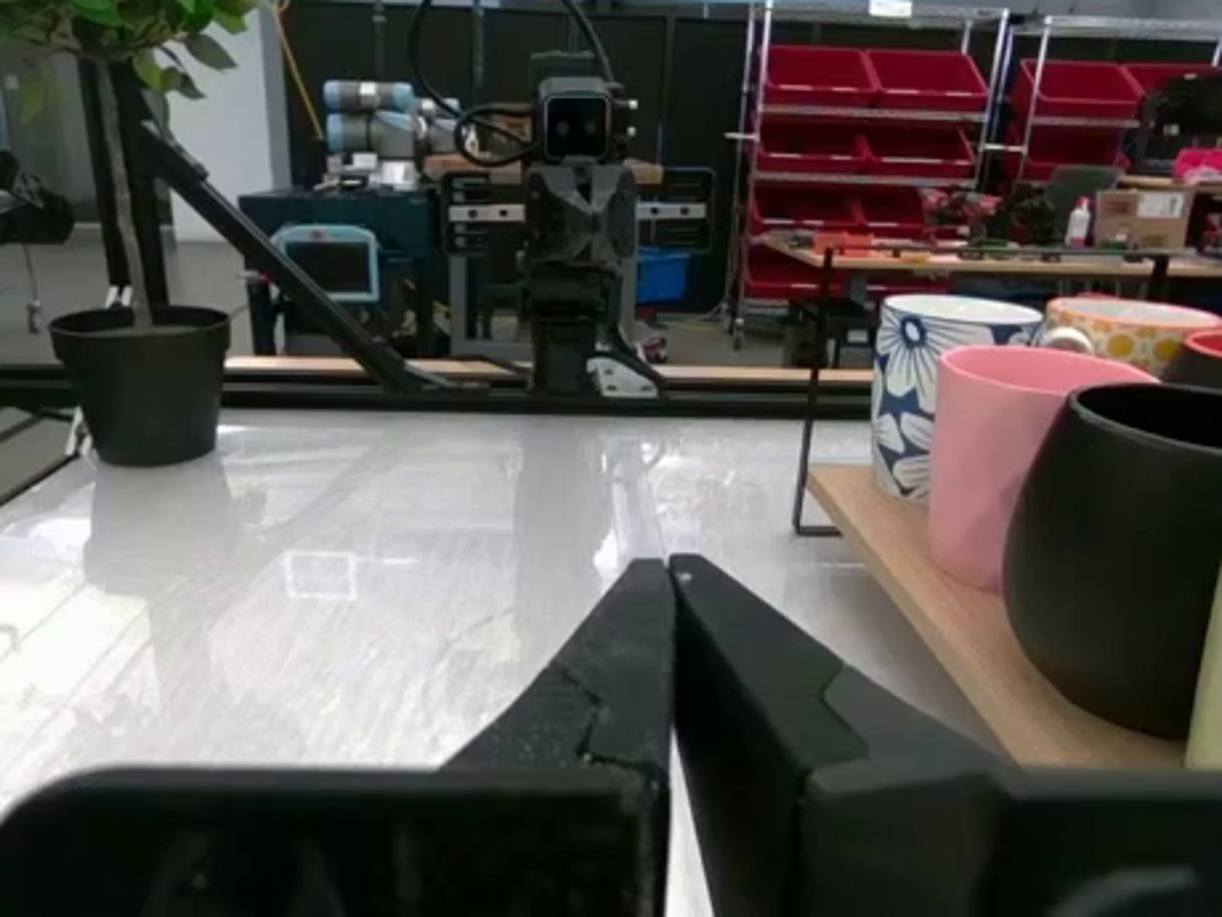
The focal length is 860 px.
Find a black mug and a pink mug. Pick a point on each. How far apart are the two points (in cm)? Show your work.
Black mug: at (1125, 506), depth ≈ 26.0 cm
Pink mug: at (1008, 386), depth ≈ 34.7 cm
Difference across the image ≈ 4.3 cm
Depth difference = 34.7 - 26.0 = 8.7 cm
Distance = √(difference across the image² + depth difference²) = √(4.3² + 8.7²) = 9.7 cm
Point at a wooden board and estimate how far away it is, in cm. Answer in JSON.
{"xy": [1047, 732], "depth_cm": 29.4}
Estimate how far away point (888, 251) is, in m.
3.071
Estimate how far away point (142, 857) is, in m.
0.036
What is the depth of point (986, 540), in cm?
37.4
